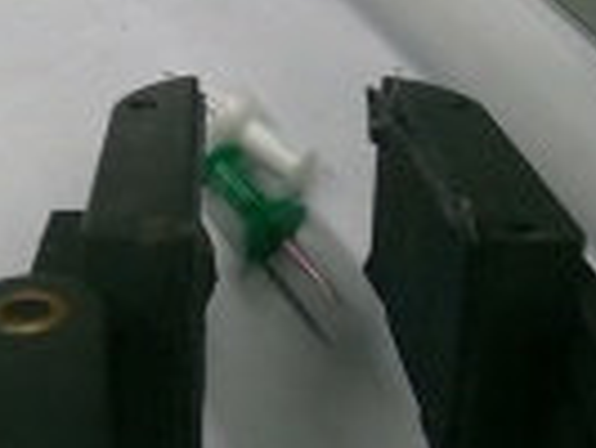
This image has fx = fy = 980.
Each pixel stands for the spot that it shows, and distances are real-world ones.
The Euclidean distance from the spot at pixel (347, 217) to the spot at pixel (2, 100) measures 4.8 centimeters.
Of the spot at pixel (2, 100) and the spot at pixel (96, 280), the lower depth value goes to the spot at pixel (96, 280).
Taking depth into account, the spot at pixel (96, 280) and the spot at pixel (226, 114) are 5.4 centimeters apart.
